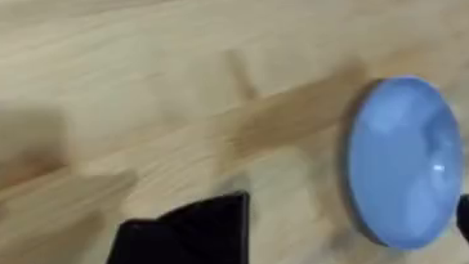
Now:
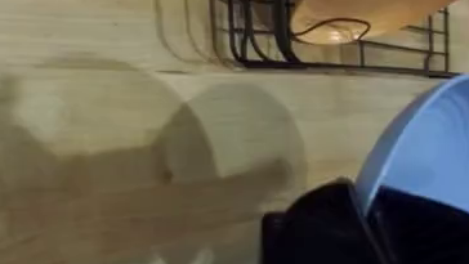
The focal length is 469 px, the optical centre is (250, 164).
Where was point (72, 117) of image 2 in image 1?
[158, 52]
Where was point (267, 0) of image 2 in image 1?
out of view
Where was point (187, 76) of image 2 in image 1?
out of view
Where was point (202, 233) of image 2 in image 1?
[295, 143]
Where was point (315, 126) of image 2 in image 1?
[379, 19]
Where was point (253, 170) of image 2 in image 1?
[329, 74]
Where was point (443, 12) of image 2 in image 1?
out of view
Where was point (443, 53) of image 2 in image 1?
out of view
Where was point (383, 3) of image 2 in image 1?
out of view
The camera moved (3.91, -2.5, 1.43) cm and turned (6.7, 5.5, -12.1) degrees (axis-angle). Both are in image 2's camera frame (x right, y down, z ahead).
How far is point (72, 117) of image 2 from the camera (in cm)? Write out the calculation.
Match in image 1: (158, 52)
Lens distortion: small
Without the rotation = (158, 52) rotated by (-6.7, -5.5, 12.1) degrees = (133, 85)
Parallax in x = 133 - 72 = 61 px
Pixels from centre = 133 - 250 = -117 px
Depth = (focal length * move right - pixels from centre * move ahead) / parallax = (469 * 3.91 - (-117) * 1.43) / 61 = (1833.79 - (-167.31)) / 61 = 2001.1 / 61 = 32.8 cm
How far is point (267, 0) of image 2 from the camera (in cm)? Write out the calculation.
Match in image 1: out of view, so can't triangulate
Estimated depth ≈ 43.5 cm
